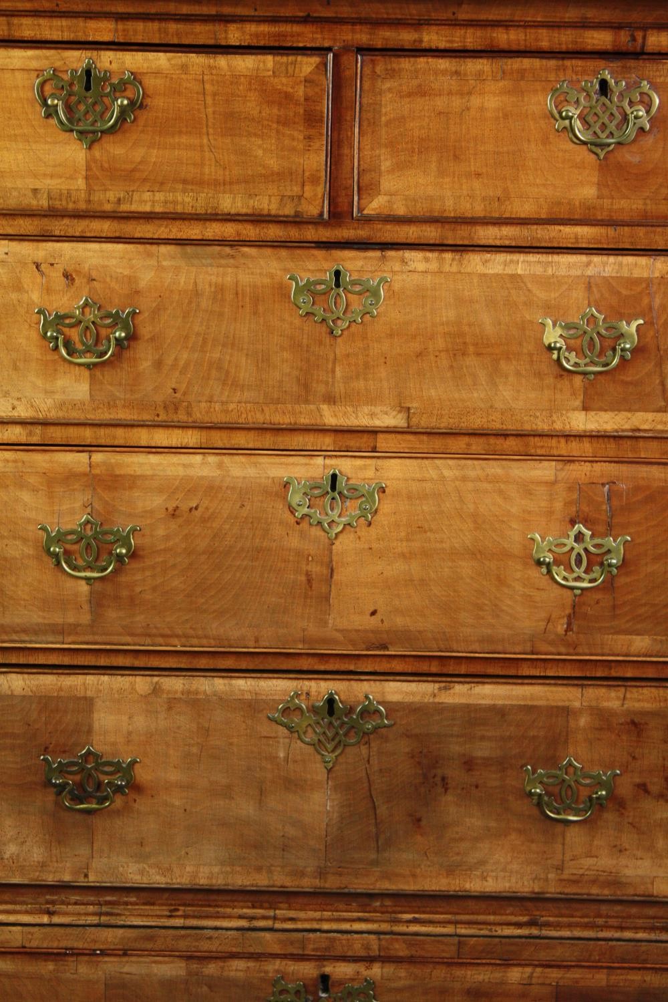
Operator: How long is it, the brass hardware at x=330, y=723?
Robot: around 12.5 centimeters
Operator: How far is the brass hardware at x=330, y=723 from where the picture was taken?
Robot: around 153.6 centimeters
